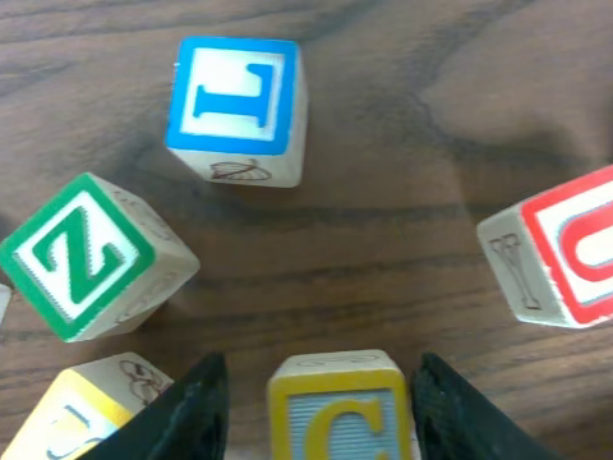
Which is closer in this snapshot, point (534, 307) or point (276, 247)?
point (534, 307)

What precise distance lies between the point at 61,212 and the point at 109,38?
73mm

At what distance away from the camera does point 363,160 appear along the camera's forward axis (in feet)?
0.416

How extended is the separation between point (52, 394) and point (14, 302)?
0.165ft

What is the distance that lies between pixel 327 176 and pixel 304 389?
0.208ft

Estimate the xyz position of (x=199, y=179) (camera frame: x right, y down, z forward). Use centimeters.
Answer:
(-3.3, -1.6, 13.0)

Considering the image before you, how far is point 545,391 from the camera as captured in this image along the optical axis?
0.370 ft

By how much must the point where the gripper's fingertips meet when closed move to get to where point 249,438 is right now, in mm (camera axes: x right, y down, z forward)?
(-17, 25, 21)

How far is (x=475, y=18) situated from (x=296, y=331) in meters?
0.114

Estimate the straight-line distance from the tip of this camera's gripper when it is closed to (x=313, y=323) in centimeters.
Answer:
2.6

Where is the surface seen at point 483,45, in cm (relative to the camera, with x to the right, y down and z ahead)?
(5.6, -5.9, 13.0)

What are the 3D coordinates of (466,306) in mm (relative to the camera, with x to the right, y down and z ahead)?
(46, 22, 118)

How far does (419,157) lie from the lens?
0.126m

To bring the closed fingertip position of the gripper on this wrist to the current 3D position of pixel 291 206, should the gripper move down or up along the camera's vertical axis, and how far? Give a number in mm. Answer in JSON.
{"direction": "up", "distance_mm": 41}

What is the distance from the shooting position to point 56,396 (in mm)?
92

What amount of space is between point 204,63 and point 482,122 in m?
0.083

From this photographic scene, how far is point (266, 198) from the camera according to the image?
5.00 inches

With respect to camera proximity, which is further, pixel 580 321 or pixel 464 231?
pixel 464 231

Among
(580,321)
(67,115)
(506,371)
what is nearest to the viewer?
(580,321)

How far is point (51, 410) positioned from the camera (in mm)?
92

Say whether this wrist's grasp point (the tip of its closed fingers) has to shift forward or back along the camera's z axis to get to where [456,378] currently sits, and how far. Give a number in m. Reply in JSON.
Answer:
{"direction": "back", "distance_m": 0.017}

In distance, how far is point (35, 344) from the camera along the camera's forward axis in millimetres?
125

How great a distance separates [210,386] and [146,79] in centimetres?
10.2

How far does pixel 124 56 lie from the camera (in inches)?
5.46

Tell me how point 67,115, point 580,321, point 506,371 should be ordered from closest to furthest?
point 580,321
point 506,371
point 67,115

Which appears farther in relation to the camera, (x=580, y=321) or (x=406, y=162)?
(x=406, y=162)

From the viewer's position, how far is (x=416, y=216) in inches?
4.84
